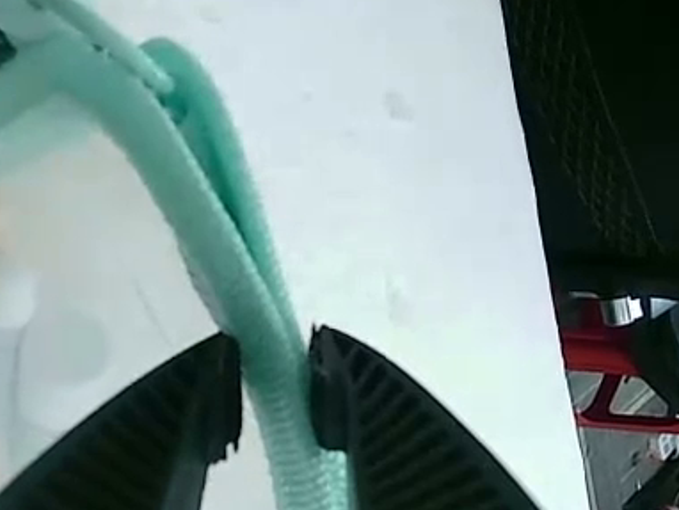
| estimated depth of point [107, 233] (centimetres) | 28.0 |
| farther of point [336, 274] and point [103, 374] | point [336, 274] |
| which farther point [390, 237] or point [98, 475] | point [390, 237] |
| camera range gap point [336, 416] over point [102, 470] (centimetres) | 2.6 |
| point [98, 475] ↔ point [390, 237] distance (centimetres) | 26.9 |
